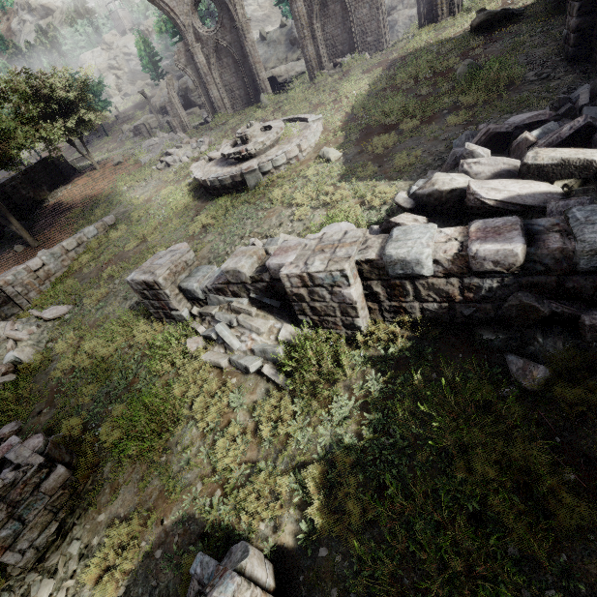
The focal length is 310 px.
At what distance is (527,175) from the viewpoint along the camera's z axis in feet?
17.2

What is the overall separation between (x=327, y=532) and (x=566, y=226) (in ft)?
16.3

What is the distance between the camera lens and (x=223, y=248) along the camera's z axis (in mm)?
10060

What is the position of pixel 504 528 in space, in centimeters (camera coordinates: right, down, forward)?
(224, 250, 343)

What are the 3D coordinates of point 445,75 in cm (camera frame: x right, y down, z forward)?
(565, -856, 1184)

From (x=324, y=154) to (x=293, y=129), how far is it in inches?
163

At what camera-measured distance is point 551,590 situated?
120 inches

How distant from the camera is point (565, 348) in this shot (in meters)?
4.21

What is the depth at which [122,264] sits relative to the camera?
39.0ft

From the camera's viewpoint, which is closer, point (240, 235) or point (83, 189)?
point (240, 235)

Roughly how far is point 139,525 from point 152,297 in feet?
15.6

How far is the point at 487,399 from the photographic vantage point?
12.8 feet

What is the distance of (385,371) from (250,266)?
10.7 ft

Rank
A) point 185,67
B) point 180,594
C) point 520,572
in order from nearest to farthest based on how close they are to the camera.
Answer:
1. point 520,572
2. point 180,594
3. point 185,67

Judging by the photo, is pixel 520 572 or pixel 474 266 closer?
pixel 520 572

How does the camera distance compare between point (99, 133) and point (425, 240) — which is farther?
point (99, 133)

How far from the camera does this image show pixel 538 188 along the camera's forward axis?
4998 millimetres

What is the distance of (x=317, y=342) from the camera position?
550 centimetres

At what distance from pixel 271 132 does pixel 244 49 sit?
13392 millimetres

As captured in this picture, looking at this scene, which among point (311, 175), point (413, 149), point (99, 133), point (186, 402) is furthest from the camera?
point (99, 133)

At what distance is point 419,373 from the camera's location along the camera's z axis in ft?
16.0

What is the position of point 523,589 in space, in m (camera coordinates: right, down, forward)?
(2.22, 2.87, 3.12)

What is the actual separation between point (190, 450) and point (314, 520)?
8.31 ft
